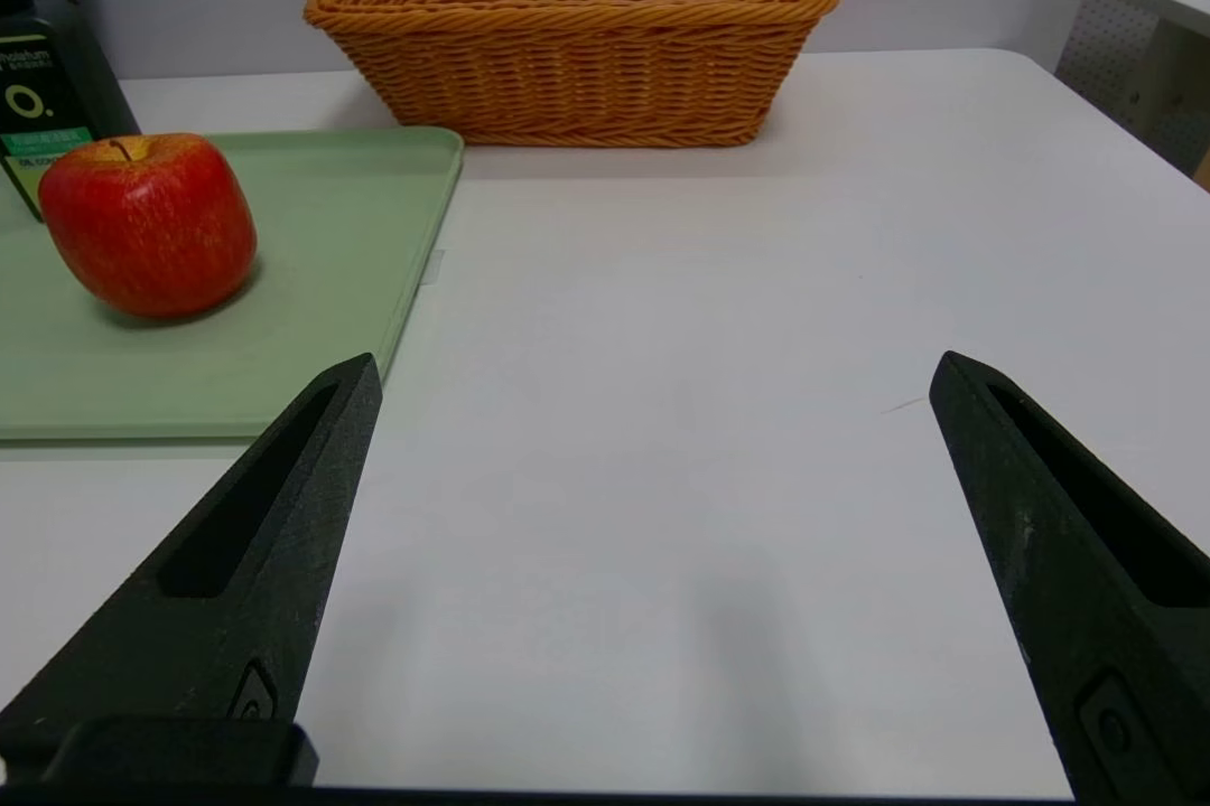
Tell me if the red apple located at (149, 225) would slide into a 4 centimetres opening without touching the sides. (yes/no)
no

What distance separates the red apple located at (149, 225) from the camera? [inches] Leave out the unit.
11.2

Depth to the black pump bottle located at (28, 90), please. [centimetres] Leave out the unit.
35.2

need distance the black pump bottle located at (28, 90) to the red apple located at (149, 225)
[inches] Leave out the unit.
5.9

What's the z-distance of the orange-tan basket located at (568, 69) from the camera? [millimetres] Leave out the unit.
403

